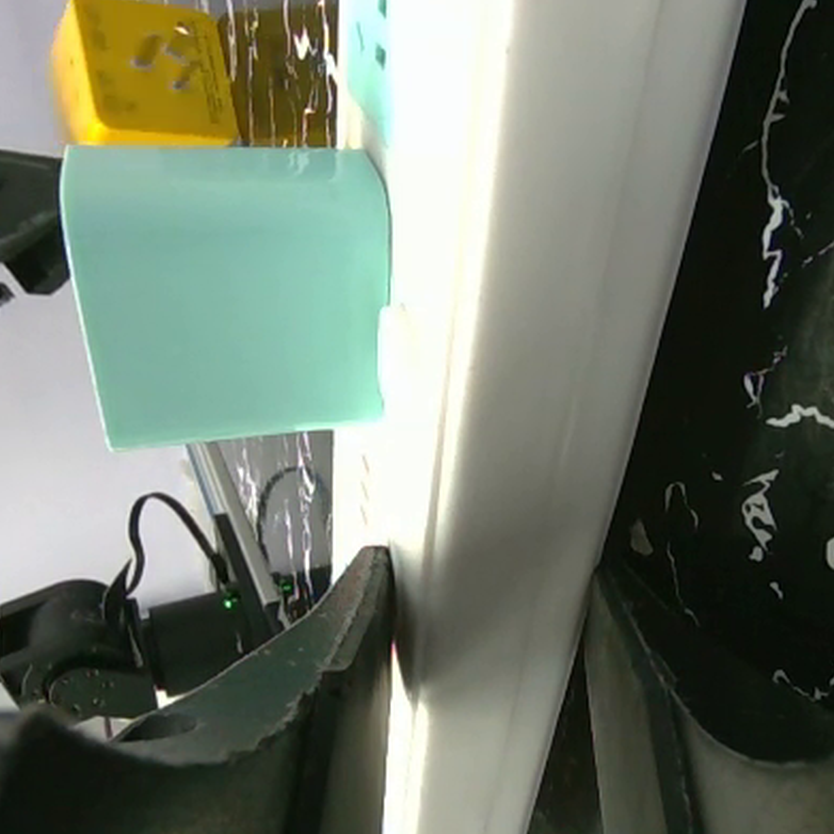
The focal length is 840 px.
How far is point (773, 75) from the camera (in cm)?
9.9
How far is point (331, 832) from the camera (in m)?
0.082
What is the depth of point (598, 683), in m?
0.127
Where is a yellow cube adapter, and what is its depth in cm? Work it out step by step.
Position in the image: (139, 73)
Edge pixels: (52, 68), (225, 68)
Size in the image = 225 − 52 = 173 px
Actual size ≈ 7.7 cm
Depth = focal length × actual size / size in the image = 840 × 7.7 / 173 = 37.4 cm
